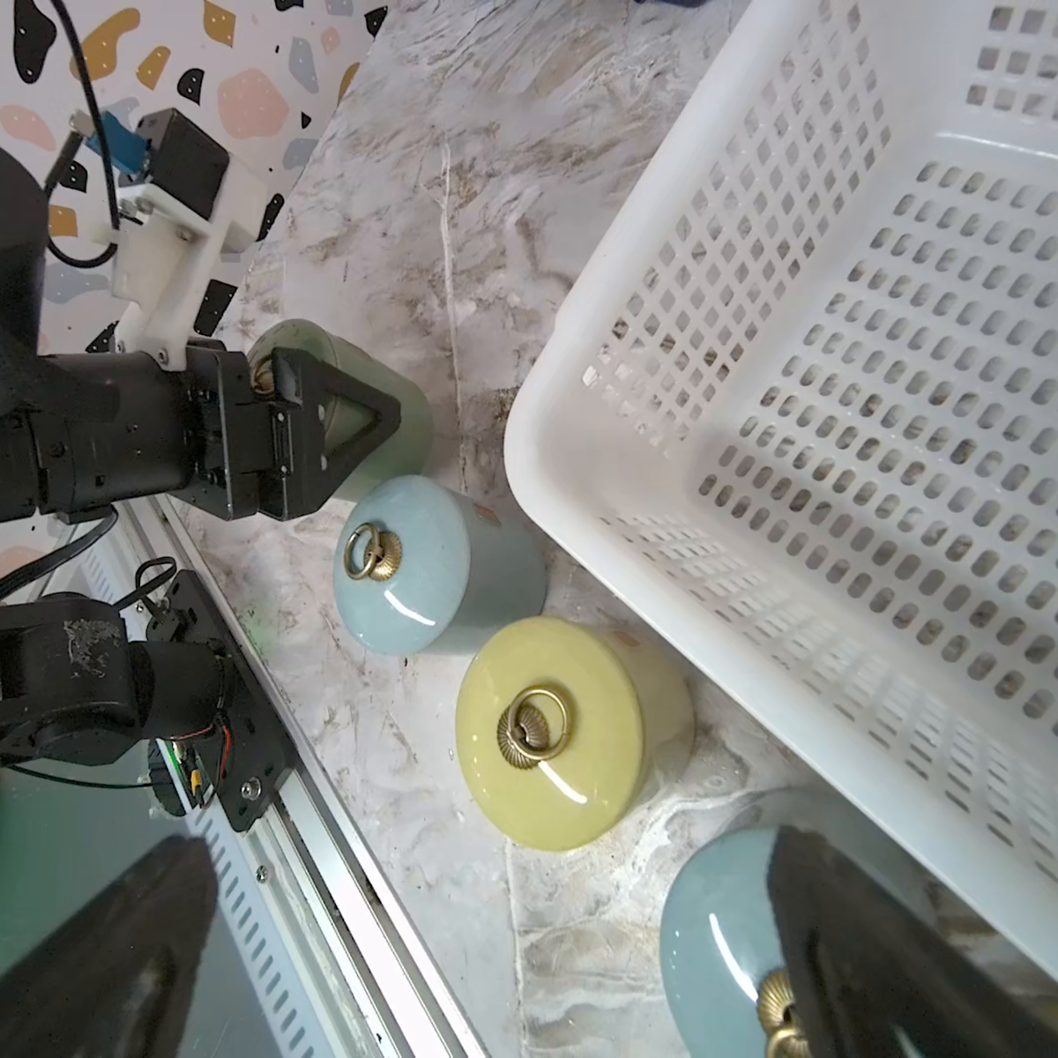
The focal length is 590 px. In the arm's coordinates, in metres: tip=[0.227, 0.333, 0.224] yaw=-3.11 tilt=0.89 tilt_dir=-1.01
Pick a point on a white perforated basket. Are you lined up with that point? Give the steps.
White perforated basket: pixel (933, 409)
Going straight down, the gripper lands at: (743, 766)
Gap right in the image ≈ 0.088 m
Gap up in the image ≈ 0.135 m
Image right, in the arm's axes = (cos(yaw), sin(yaw)) = (cos(-3.11), sin(-3.11)) = (-1.000, -0.032)
Image up, in the arm's axes = (-sin(yaw), cos(yaw)) = (0.032, -1.000)
Move = gap right · image right + gap up · image up = 0.088 · (-1.000, -0.032) + 0.135 · (0.032, -1.000) = (-0.084, -0.138) m
Goal = tip + move = (0.227, 0.333) + (-0.084, -0.138) = (0.143, 0.195) m
Length of the move = √((-0.084)² + (-0.138)²) = 0.162 m
Lined up (within 0.02 m)? 0.162 ≥ 0.02, so no
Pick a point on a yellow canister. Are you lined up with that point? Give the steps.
Yellow canister: pixel (574, 718)
Going straight down, the gripper lands at: (743, 766)
Gap right in the image ≈ -0.037 m
Gap up in the image ≈ 0.019 m
Image right, in the arm's axes = (cos(yaw), sin(yaw)) = (cos(-3.11), sin(-3.11)) = (-1.000, -0.032)
Image up, in the arm's axes = (-sin(yaw), cos(yaw)) = (0.032, -1.000)
Move = gap right · image right + gap up · image up = -0.037 · (-1.000, -0.032) + 0.019 · (0.032, -1.000) = (0.038, -0.018) m
Goal = tip + move = (0.227, 0.333) + (0.038, -0.018) = (0.265, 0.315) m
Length of the move = √(0.038² + (-0.018)²) = 0.042 m
Lined up (within 0.02 m)? 0.042 ≥ 0.02, so no
